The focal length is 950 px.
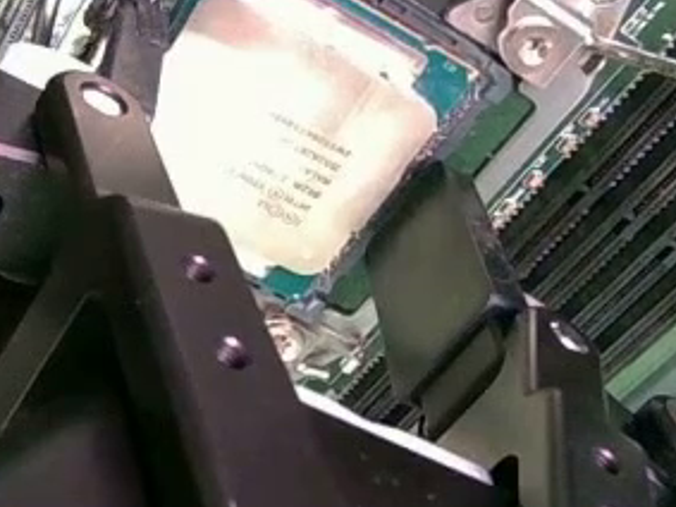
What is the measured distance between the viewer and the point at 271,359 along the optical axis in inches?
3.30

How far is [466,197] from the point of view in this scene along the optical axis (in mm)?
151

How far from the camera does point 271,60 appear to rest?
14.3 cm

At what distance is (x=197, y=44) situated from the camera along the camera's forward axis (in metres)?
0.14

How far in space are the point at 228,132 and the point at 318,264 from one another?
30 mm

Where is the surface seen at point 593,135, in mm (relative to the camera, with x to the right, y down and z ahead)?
(42, -20, 162)

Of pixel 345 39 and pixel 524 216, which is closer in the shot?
pixel 345 39

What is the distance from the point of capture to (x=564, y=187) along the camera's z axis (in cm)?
16.7

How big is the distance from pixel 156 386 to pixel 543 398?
0.05 metres

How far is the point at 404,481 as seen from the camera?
0.09 metres

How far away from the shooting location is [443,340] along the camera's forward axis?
0.14 meters

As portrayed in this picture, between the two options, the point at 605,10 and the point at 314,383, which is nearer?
the point at 605,10

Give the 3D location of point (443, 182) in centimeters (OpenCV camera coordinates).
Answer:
(1.6, -1.1, 15.2)

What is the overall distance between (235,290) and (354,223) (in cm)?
7.4

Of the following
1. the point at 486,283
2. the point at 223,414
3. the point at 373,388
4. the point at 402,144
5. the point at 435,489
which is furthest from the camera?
the point at 373,388

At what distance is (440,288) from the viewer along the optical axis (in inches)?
5.60

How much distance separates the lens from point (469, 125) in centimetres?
15.7

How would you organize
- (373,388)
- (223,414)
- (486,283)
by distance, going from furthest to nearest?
1. (373,388)
2. (486,283)
3. (223,414)

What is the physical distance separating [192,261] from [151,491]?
24 millimetres

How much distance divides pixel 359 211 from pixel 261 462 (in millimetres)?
91

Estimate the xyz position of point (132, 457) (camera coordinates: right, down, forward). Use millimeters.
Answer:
(-16, 16, 75)

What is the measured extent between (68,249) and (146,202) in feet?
0.04
